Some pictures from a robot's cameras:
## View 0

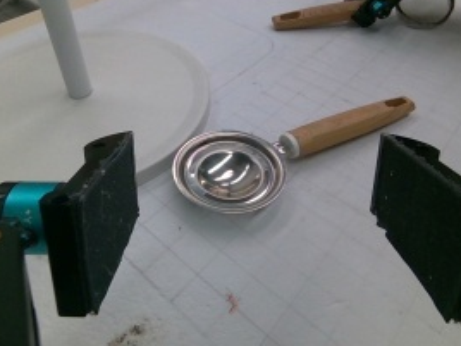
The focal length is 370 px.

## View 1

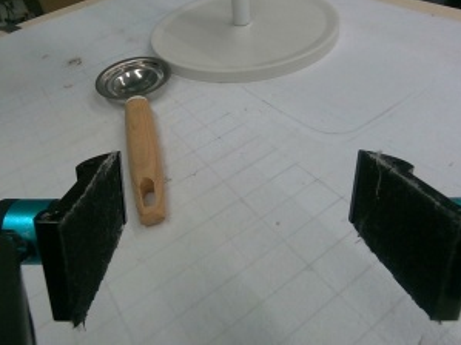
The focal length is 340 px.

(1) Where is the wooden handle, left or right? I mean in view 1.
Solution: left
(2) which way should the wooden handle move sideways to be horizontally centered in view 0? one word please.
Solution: left
